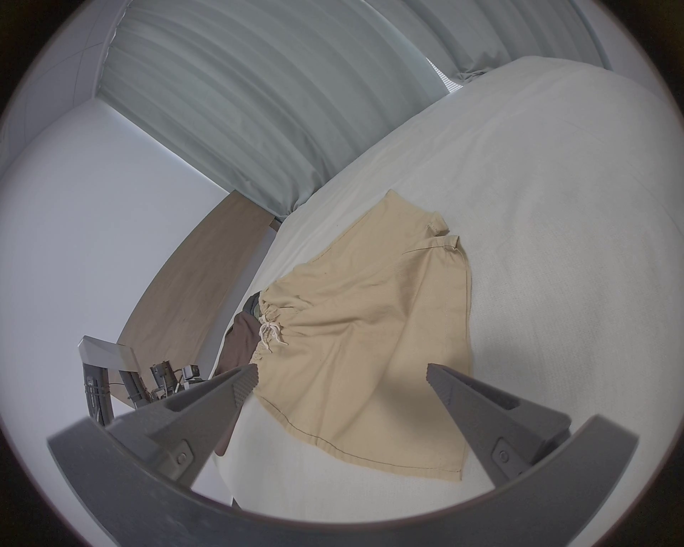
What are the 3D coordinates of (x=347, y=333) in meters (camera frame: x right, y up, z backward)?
(0.009, -0.089, -0.268)

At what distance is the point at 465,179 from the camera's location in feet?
0.832

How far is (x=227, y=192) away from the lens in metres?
1.241

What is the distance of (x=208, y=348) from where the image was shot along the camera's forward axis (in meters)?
0.778

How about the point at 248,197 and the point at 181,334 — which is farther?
the point at 248,197

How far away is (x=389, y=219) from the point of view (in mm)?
353

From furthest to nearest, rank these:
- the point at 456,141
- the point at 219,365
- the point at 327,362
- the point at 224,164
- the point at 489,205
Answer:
the point at 224,164
the point at 219,365
the point at 456,141
the point at 327,362
the point at 489,205

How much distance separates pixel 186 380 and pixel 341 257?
46.3cm

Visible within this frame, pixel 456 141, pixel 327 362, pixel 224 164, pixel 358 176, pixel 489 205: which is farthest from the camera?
pixel 224 164

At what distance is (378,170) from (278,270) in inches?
21.03

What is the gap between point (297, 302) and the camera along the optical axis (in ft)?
1.108

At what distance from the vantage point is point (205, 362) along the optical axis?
2.420 ft

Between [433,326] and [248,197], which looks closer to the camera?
[433,326]

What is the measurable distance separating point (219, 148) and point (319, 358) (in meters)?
1.470

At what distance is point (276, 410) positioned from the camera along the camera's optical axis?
275 mm

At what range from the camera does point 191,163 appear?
102.7 cm

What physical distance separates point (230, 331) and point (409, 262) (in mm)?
657

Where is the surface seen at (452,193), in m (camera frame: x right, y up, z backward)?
(0.181, 0.132, -0.261)

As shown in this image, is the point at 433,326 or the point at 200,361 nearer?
the point at 433,326

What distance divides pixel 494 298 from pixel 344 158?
3.770 feet

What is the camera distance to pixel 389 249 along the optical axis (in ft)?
0.992

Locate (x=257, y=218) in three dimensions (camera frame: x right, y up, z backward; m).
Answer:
(-0.631, 0.419, -1.285)

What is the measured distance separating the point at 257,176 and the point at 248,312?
1.061 metres
